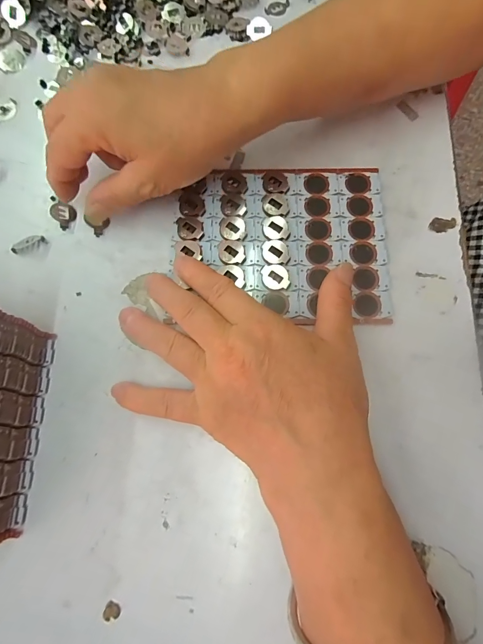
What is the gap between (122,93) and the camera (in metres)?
0.167

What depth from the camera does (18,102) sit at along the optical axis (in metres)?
0.264

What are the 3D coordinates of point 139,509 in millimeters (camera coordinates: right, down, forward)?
(-58, 106, 201)

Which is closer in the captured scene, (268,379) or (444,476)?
(268,379)

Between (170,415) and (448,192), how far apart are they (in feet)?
0.796

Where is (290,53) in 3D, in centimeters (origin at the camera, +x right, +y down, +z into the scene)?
(2.8, -15.1, 17.0)

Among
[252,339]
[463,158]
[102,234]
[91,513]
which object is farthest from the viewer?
[463,158]

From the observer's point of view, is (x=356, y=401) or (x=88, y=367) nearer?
(x=356, y=401)

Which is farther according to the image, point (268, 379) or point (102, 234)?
point (102, 234)

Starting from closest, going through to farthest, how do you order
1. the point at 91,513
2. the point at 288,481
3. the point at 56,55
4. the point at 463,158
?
the point at 288,481, the point at 91,513, the point at 56,55, the point at 463,158

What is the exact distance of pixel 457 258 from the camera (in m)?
0.212

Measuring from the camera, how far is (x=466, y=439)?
0.192 m

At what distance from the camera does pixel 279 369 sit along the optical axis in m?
0.167

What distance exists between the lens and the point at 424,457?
194 millimetres

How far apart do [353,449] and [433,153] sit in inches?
8.76

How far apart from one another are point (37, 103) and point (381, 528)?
36.5 cm

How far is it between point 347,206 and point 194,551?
23.7cm

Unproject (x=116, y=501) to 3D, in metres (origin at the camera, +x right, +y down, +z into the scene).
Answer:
(-0.071, 0.102, 0.203)

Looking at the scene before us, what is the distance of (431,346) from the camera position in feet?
0.669

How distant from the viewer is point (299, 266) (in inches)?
8.67

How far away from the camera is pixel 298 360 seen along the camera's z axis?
16.7 centimetres

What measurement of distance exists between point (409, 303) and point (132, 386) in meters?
0.186

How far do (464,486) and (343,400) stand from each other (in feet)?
0.332
